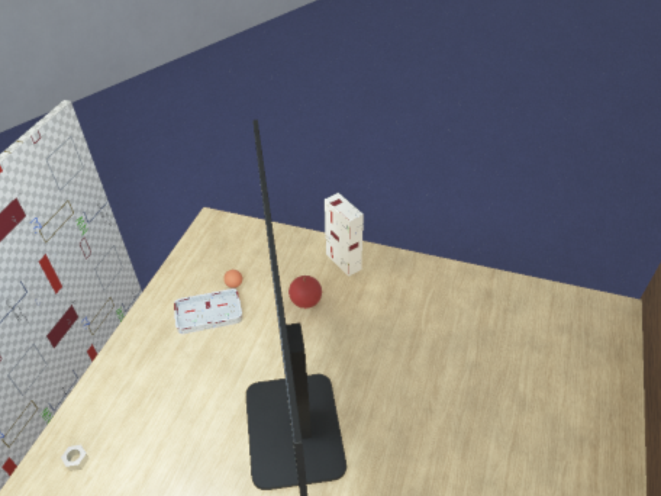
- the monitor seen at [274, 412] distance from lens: 1.10 m
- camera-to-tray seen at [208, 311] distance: 1.29 m
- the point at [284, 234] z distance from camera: 1.47 m
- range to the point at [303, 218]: 2.85 m
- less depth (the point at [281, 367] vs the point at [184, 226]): the point at [281, 367]
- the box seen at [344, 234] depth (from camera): 1.29 m
